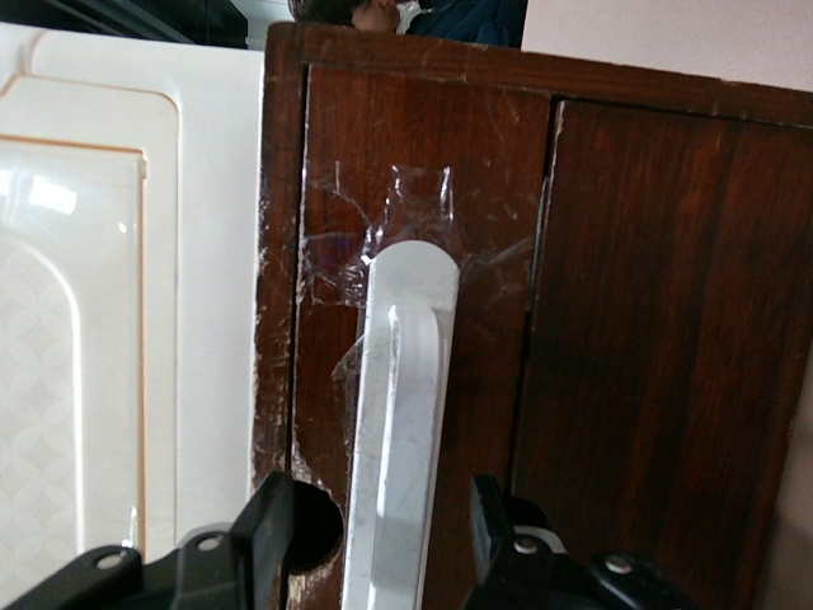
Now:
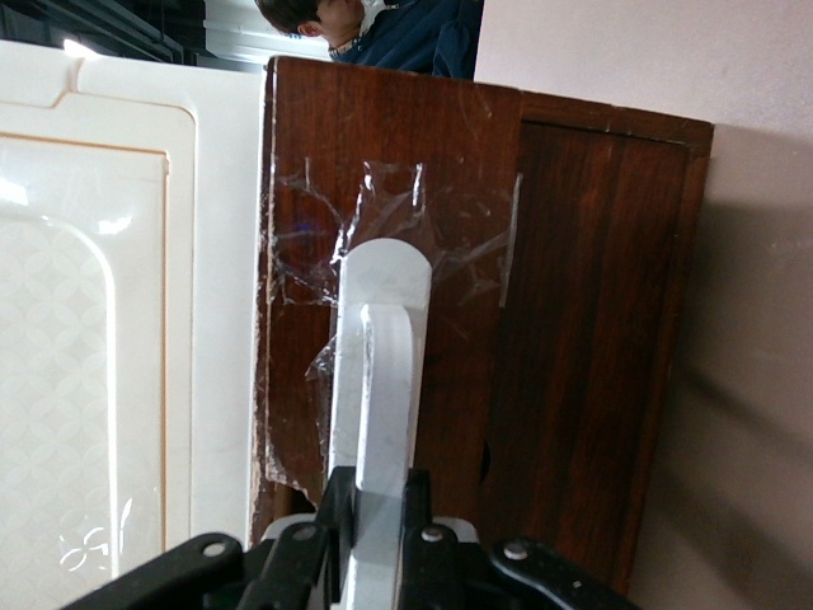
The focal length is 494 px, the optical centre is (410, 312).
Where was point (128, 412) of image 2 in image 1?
[100, 473]
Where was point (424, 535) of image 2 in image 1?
on the gripper
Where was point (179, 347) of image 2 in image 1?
[161, 394]
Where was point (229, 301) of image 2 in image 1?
[221, 338]
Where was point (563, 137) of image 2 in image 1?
[655, 124]
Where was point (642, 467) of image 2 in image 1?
[751, 552]
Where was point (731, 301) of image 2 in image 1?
out of view
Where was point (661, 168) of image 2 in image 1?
[788, 162]
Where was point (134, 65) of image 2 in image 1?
[102, 41]
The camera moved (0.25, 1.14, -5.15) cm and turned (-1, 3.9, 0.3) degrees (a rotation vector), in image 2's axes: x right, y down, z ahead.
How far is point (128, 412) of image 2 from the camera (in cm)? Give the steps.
Match in image 1: (100, 473)
Lens distortion: small
Without the rotation = (100, 473) rotated by (1, -3.9, -0.3) degrees = (54, 473)
Shift in x = 54 − 128 = -74 px
Pixels from centre = 54 − 410 = -356 px
Depth = (focal length × move right − pixels from centre × move ahead) / shift = (494 × 0.25 − (-356) × (-5.15)) / (-74) = (123.5 − 1833.4) / (-74) = -1709.9 / (-74) = 23.1 cm
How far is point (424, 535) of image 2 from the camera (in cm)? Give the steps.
Match in image 1: it moves with the camera, so can't triangulate
Estimated depth ≈ 11.4 cm
